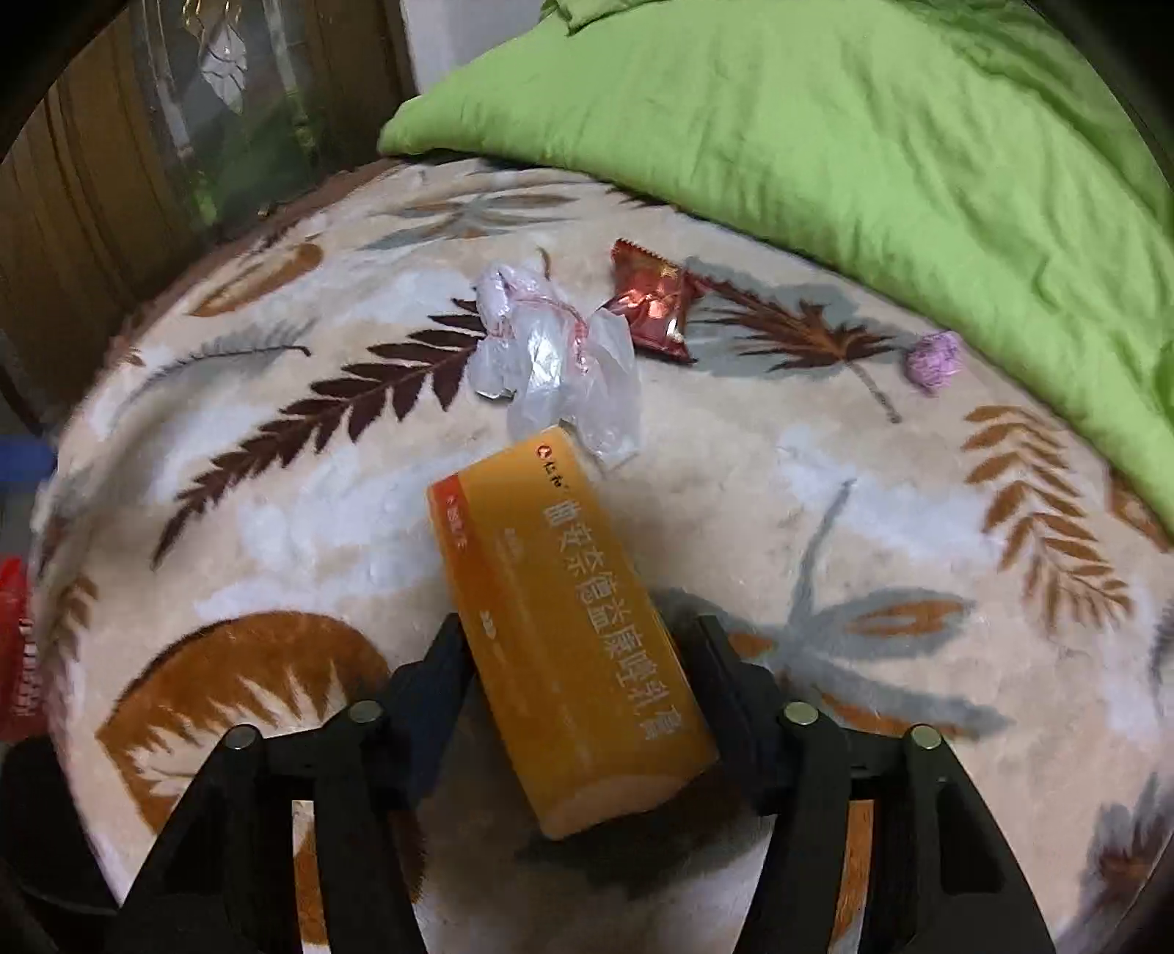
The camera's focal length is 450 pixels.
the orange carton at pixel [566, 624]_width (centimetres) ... 4.5
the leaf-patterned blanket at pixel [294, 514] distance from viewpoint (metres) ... 0.149
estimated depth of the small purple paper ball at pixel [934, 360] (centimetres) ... 16.2
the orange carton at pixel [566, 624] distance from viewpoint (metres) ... 0.103
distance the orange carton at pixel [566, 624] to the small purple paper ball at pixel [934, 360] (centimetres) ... 21.3
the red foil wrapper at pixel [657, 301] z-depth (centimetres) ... 17.4
